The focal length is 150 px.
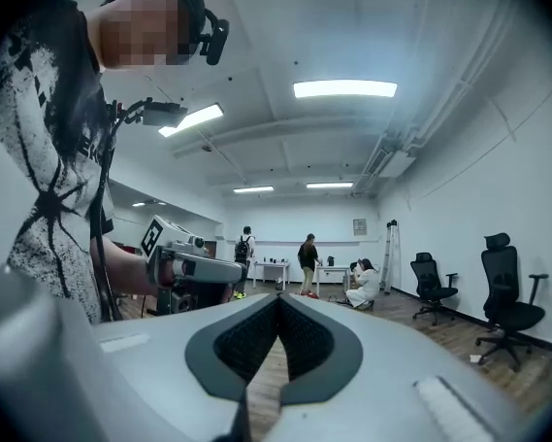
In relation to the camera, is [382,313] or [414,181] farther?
[414,181]

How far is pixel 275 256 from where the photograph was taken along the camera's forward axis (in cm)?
499.7

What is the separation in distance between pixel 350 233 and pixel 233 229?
420.1 cm

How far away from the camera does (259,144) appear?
316.0 centimetres

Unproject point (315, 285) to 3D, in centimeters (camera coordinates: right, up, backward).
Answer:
(127.7, -206.9, -442.2)

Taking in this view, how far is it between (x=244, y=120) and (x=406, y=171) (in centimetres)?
372.2

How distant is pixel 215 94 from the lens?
2.008 meters

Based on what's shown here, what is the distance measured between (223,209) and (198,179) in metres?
1.600

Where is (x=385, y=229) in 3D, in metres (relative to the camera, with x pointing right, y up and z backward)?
(3.323, -0.258, -3.834)

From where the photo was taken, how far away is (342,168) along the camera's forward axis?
3.726 meters

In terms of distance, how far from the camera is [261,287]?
4169 millimetres

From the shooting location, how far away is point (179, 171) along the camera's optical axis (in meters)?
3.627

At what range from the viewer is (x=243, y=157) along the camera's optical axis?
3.668 m

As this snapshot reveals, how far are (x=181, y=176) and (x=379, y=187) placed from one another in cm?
601.3

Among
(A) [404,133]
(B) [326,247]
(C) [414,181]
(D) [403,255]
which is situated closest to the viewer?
(A) [404,133]

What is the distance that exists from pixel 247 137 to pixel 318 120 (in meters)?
1.467

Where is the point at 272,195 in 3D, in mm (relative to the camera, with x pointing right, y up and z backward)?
(-136, 876, -5055)

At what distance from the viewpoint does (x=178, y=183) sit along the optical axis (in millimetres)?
3632

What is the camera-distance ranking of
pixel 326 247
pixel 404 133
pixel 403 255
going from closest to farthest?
pixel 404 133 < pixel 403 255 < pixel 326 247

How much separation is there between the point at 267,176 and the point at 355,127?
268.5 cm

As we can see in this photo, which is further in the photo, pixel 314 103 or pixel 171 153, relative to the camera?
pixel 171 153

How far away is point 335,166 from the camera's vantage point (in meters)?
3.741

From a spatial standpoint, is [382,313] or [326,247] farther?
[326,247]
